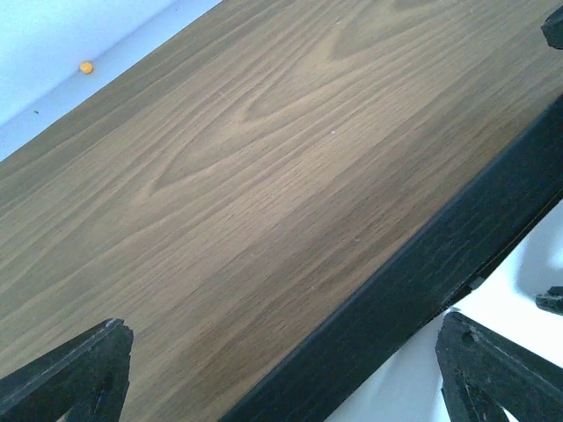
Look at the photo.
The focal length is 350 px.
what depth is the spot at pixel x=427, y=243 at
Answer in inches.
around 3.8 inches
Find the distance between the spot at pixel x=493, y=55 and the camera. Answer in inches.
around 5.4 inches
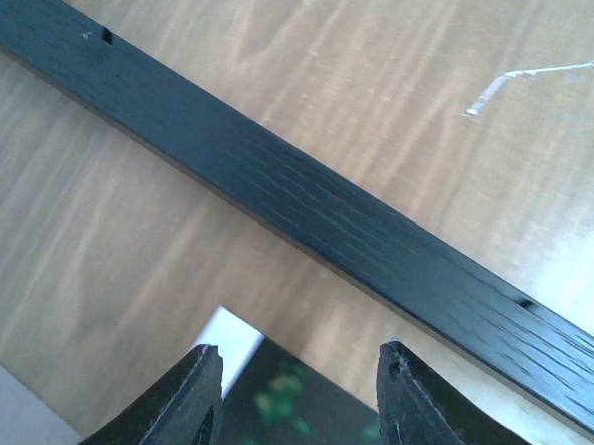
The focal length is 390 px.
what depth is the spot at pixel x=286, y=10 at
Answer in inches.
around 5.6 inches
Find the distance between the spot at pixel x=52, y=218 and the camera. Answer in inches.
around 5.2 inches
